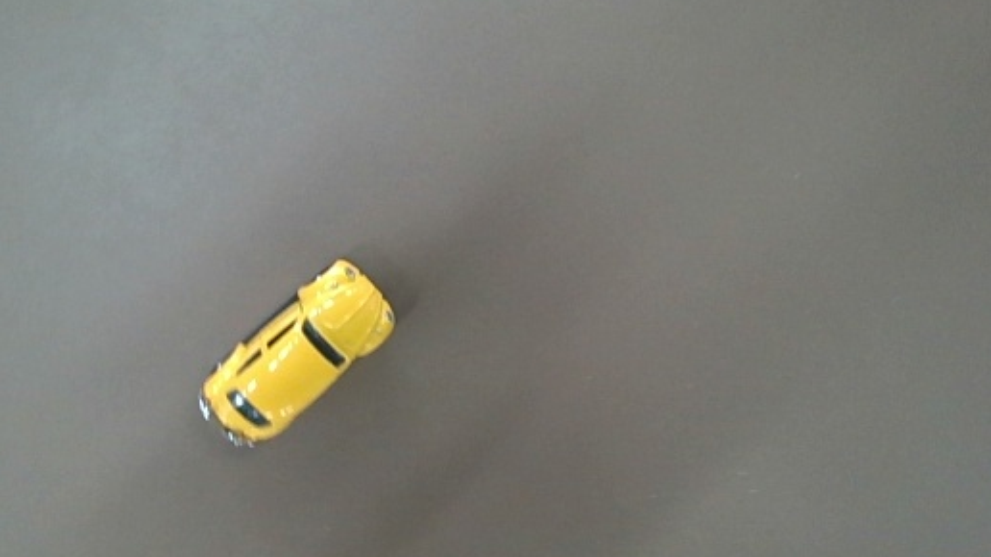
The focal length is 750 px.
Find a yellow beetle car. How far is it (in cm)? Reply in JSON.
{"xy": [340, 317], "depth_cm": 37.6}
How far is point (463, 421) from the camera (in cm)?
42.1
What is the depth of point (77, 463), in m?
0.389
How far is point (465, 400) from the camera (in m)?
0.419
